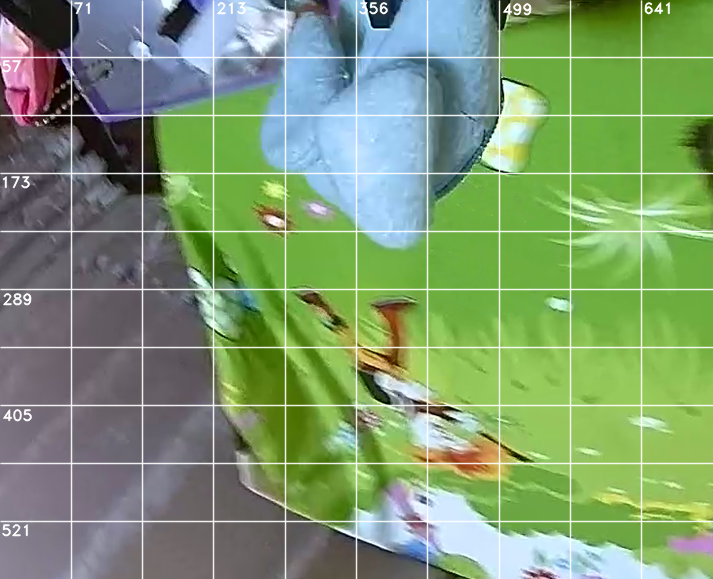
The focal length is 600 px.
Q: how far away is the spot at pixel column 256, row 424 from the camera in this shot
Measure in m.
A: 0.555 m.
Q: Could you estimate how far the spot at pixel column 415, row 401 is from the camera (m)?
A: 0.525 m.
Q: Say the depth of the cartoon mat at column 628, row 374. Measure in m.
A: 0.356 m.
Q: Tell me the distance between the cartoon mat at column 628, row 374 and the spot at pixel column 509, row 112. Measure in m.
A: 0.194 m.
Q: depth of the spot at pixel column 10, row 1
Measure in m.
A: 0.160 m.
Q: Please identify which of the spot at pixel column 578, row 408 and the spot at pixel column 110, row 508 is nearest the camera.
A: The spot at pixel column 578, row 408.
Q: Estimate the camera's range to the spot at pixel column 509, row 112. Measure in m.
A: 0.270 m.
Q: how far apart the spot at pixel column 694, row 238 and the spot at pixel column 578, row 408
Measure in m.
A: 0.187 m.
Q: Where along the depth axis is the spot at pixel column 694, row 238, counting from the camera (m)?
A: 0.260 m.
